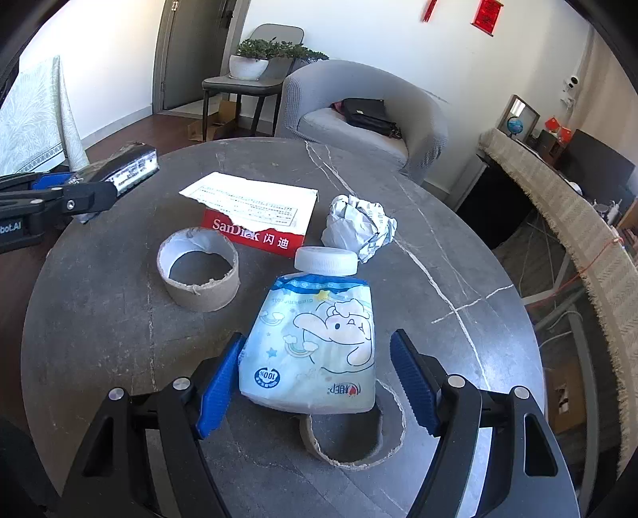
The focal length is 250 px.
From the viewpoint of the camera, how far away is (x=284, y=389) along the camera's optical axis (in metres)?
0.090

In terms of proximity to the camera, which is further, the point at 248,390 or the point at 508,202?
the point at 508,202

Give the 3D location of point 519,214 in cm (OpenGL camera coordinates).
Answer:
(124.8, 33.7, -110.9)

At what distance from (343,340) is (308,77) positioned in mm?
1069

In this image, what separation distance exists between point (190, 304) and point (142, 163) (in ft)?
0.339

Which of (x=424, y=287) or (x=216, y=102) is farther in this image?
(x=216, y=102)

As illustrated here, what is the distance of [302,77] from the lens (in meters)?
0.758

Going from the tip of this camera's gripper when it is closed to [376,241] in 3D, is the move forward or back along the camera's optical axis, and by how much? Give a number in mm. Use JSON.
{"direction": "forward", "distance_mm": 38}

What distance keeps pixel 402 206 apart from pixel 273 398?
0.245m

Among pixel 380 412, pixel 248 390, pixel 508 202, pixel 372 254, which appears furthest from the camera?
pixel 508 202

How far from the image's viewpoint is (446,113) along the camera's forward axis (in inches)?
43.98

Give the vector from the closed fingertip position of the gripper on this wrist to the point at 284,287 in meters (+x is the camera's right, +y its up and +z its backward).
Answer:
(-0.019, 0.026, -0.002)

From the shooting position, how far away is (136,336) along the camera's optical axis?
0.343 feet

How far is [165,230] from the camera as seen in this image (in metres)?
0.155

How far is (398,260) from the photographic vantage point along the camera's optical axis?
201 millimetres

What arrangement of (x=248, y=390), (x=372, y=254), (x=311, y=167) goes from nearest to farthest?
1. (x=248, y=390)
2. (x=372, y=254)
3. (x=311, y=167)

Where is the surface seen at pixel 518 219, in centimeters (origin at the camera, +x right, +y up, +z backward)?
(125.7, 30.8, -113.0)

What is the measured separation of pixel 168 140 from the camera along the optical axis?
122.1 centimetres

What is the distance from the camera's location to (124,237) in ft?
0.459

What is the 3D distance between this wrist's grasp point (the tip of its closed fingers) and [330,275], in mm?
35

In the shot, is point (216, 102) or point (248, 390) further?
point (216, 102)

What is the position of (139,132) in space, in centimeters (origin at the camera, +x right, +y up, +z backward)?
(-133.8, 102.1, -124.8)

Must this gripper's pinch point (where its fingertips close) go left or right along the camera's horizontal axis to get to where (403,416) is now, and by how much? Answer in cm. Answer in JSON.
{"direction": "right", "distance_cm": 4.0}

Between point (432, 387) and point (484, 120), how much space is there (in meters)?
1.692

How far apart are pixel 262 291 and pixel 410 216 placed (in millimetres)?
188

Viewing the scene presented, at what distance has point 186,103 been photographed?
1.783 meters

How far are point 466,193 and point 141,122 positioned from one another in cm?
249.7
